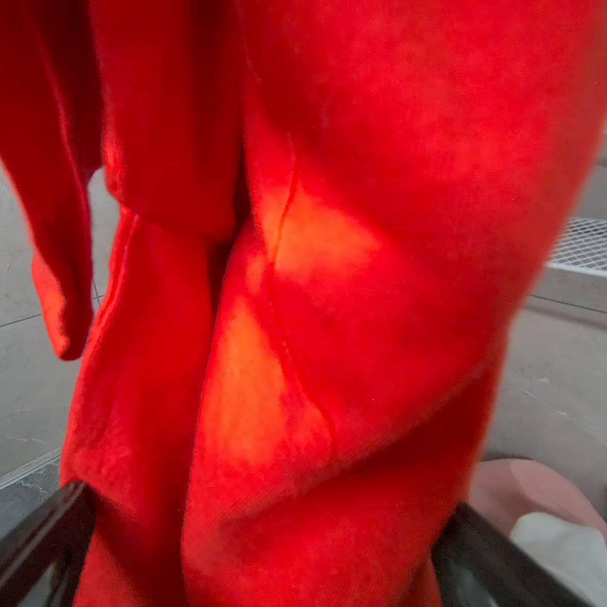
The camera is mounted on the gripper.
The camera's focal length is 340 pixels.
tool tip to the white garment at pixel (x=566, y=547):
0.281 meters
remaining end effector advance to the cloth at pixel (x=515, y=487):
0.157 meters
the cloth at pixel (x=515, y=487) left-right relation to gripper:
Right
